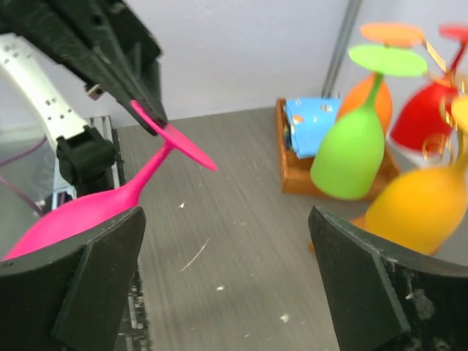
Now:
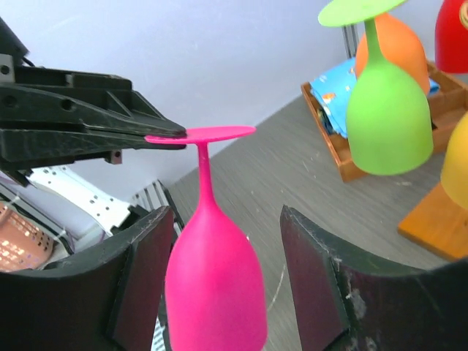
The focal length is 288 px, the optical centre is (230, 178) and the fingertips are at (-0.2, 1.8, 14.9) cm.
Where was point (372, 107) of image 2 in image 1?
[349, 140]
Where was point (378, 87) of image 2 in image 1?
[358, 128]
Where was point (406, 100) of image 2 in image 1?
[372, 146]
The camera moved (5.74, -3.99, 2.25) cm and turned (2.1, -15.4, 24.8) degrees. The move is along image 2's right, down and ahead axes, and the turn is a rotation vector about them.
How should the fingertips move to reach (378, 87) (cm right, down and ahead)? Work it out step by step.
Match in image 1: (358, 128)
Lens distortion: small
Without the rotation = (358, 128) rotated by (-2.1, 15.4, -24.8) degrees = (423, 57)
Disparity in x = 423 - 378 = 45 px
Pixels from centre = 423 - 230 = 193 px
Depth = (focal length · move right - pixels from centre · move ahead) / disparity = (288 · 5.74 - 193 · 2.25) / 45 = (1653.12 - 434.25) / 45 = 1218.87 / 45 = 27.1 cm
Right of the camera ≈ 14.1 cm
Down from the camera ≈ -8.7 cm
Offset = (right, down, depth) - fingertips = (14.1, -8.7, 27.1) - (-0.2, 1.8, 14.9) = (14.3, -10.5, 12.2) cm
If I closed now, would that point be between the fingertips? no
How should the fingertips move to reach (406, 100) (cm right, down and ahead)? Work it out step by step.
Match in image 1: (372, 146)
Lens distortion: small
Without the rotation = (372, 146) rotated by (-2.1, 15.4, -24.8) degrees = (450, 67)
Disparity in x = 450 - 406 = 44 px
Pixels from centre = 450 - 230 = 220 px
Depth = (focal length · move right - pixels from centre · move ahead) / disparity = (288 · 5.74 - 220 · 2.25) / 44 = (1653.12 - 495) / 44 = 1158.12 / 44 = 26.3 cm
Right of the camera ≈ 16.3 cm
Down from the camera ≈ -7.3 cm
Offset = (right, down, depth) - fingertips = (16.3, -7.3, 26.3) - (-0.2, 1.8, 14.9) = (16.5, -9.1, 11.4) cm
If I closed now, would that point be between the fingertips? no
